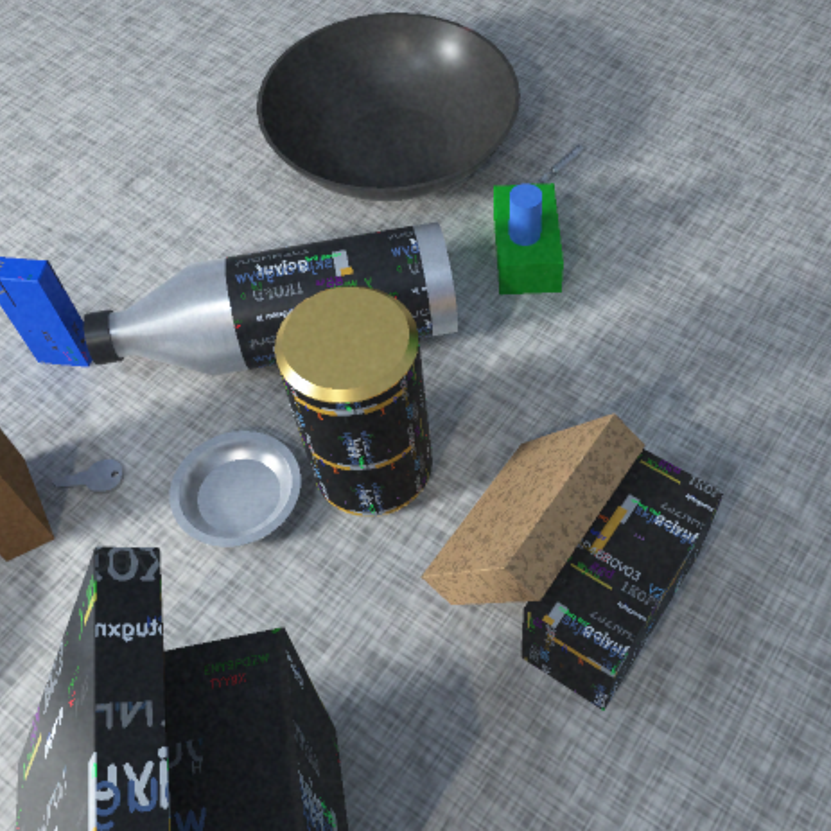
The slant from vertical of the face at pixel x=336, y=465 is 0 degrees.
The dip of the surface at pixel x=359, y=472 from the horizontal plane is 90 degrees.
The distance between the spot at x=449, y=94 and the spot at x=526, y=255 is 7 inches.
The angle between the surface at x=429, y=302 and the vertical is 28 degrees.
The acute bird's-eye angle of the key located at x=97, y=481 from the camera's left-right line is 4 degrees.
